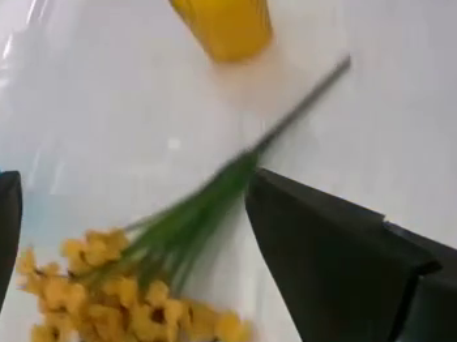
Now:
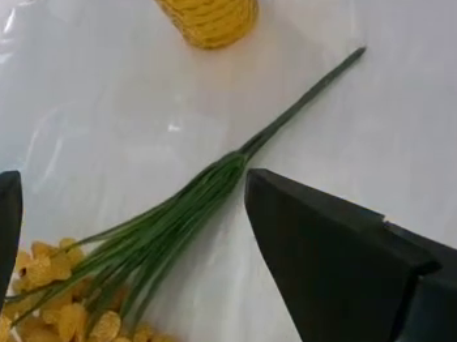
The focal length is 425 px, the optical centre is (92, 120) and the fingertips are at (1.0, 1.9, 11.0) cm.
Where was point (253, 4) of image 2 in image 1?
[267, 24]
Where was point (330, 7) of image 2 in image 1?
[321, 24]
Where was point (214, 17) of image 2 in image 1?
[234, 35]
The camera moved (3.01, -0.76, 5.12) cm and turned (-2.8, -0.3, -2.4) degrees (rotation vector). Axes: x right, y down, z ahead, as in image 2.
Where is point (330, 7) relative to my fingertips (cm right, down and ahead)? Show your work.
In image 1: (321, 24)
Lens distortion: small
Without the rotation = (321, 24) rotated by (2.8, 0.3, 2.4) degrees = (331, 12)
Shift in y = 12 - 7 = 5 px, too small to triangulate
Depth by eye ~ 29.0 cm
Right of the camera ~ 16.5 cm
Down from the camera ~ -7.8 cm
From the fingertips = (right, down, depth) - fingertips = (16.5, -7.8, 29.0) - (1.0, 1.9, 11.0) = (15.5, -9.7, 18.0) cm
Between the fingers? no
